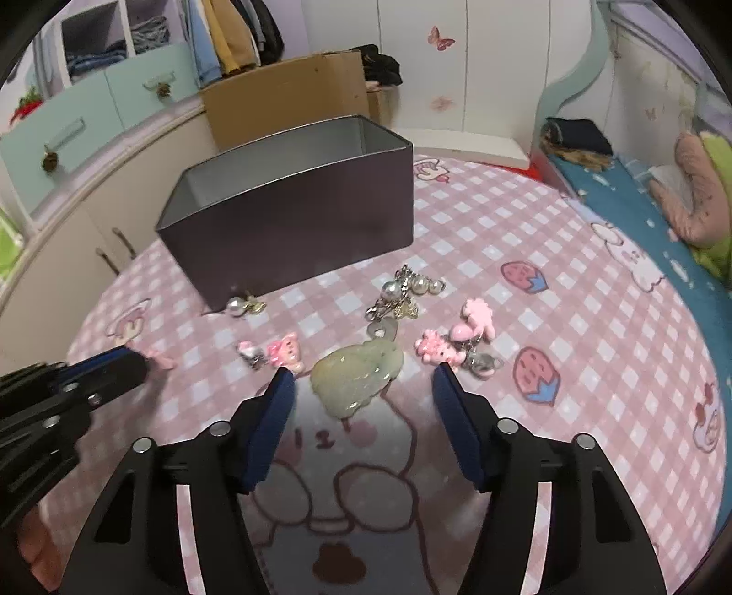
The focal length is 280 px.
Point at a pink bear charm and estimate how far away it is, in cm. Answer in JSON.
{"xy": [433, 348], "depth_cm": 13.1}
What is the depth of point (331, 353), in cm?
13.2
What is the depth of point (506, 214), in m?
0.194
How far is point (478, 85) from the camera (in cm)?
95.5
